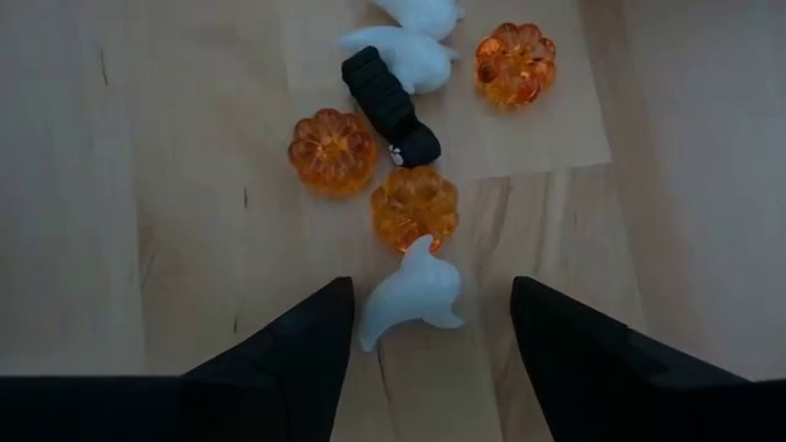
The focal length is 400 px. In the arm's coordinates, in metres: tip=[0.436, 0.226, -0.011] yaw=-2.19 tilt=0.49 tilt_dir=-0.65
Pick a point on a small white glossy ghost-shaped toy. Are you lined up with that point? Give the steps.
Small white glossy ghost-shaped toy: at (412, 295)
Spot straight below the gripper: (432, 291)
Gap right in the image ~ -0.006 m
Gap up in the image ~ 0.000 m
Image right, in the arm's axes = (cos(yaw), sin(yaw)) = (cos(-2.19), sin(-2.19)) = (-0.580, -0.814)
Image up, in the arm's axes = (-sin(yaw), cos(yaw)) = (0.814, -0.580)
Move = gap right * image right + gap up * image up = -0.006 * (-0.580, -0.814) + 0.000 * (0.814, -0.580) = (0.003, 0.005) m
Target = tip + move = (0.436, 0.226) + (0.003, 0.005) = (0.439, 0.231) m
Length of the move = sqrt(0.003**2 + 0.005**2) = 0.006 m
Lined up (within 0.02 m)? 0.006 < 0.02, so yes
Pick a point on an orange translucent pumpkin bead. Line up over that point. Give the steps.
Orange translucent pumpkin bead: at (415, 205)
Spot straight below the gripper: (432, 291)
Gap right in the image ~ -0.005 m
Gap up in the image ~ 0.022 m
Image right, in the arm's axes = (cos(yaw), sin(yaw)) = (cos(-2.19), sin(-2.19)) = (-0.580, -0.814)
Image up, in the arm's axes = (-sin(yaw), cos(yaw)) = (0.814, -0.580)
Move = gap right * image right + gap up * image up = -0.005 * (-0.580, -0.814) + 0.022 * (0.814, -0.580) = (0.021, -0.009) m
Target = tip + move = (0.436, 0.226) + (0.021, -0.009) = (0.457, 0.217) m
Length of the move = sqrt(0.021**2 + (-0.009)**2) = 0.023 m
Lined up before the move (within 0.02 m)? 0.023 >= 0.02, so no
